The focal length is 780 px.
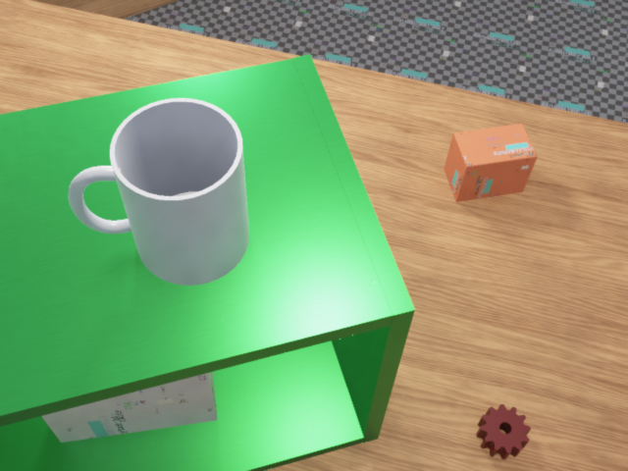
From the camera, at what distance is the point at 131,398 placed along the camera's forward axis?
2.387 ft

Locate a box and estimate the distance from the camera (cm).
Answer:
[489,162], 93.3 cm

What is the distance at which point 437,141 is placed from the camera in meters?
1.044

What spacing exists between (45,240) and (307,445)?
34.8 cm

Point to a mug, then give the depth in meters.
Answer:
(177, 166), 0.598 meters

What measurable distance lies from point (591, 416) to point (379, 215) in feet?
1.102

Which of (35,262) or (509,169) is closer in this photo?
(35,262)

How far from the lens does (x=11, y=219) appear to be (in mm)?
614

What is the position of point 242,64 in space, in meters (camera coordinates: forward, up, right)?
(1.113, 0.243, -0.101)

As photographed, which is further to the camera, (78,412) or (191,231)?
(78,412)

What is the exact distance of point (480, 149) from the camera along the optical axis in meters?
0.944

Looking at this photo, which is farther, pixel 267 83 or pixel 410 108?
pixel 410 108

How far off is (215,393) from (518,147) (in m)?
0.460

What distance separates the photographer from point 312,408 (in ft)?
2.684

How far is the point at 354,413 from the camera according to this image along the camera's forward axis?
81.6 centimetres

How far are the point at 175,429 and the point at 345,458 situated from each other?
178 mm

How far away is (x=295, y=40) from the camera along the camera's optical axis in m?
2.094

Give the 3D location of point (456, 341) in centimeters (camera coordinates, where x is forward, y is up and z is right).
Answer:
(88.3, -12.0, 16.1)

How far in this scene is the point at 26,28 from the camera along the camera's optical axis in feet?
3.741

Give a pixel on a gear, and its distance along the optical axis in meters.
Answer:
(501,440), 0.799 meters
